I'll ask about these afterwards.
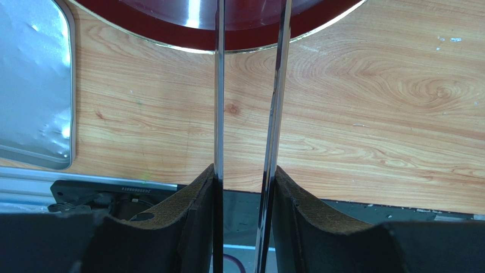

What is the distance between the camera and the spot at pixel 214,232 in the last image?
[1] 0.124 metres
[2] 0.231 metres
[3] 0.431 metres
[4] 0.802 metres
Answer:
1
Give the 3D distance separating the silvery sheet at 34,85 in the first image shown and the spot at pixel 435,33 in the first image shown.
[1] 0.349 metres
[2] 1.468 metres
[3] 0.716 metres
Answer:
1
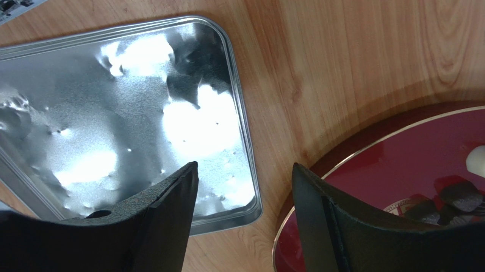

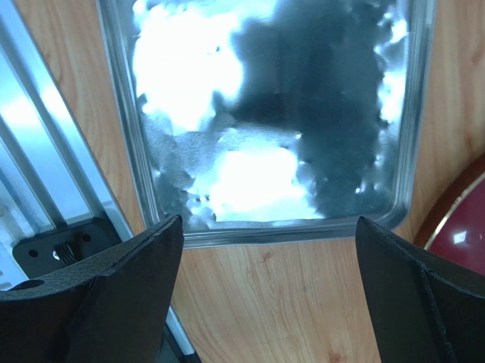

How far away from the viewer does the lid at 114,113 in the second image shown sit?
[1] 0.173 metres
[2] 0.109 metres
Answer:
1
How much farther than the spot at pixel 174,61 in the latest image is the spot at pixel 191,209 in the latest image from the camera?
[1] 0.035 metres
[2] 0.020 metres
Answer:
1
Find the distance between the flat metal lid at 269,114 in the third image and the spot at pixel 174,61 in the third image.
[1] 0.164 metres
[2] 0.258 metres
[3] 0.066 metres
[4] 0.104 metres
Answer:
3
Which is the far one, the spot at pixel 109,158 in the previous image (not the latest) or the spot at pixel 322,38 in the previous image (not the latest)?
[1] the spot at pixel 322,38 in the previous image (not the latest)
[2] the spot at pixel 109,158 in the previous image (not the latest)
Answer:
2
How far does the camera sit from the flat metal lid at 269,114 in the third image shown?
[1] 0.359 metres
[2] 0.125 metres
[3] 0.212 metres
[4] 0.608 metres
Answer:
3
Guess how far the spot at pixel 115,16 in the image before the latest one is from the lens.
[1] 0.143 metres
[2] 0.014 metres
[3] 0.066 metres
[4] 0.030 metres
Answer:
1
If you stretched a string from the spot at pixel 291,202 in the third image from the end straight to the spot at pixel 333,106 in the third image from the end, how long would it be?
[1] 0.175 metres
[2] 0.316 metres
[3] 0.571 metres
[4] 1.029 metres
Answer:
1
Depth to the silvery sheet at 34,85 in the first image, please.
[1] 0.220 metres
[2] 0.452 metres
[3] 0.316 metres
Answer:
1
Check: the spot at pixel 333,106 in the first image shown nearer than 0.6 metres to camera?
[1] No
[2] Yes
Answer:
2
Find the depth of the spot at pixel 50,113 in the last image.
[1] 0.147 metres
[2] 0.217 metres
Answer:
2
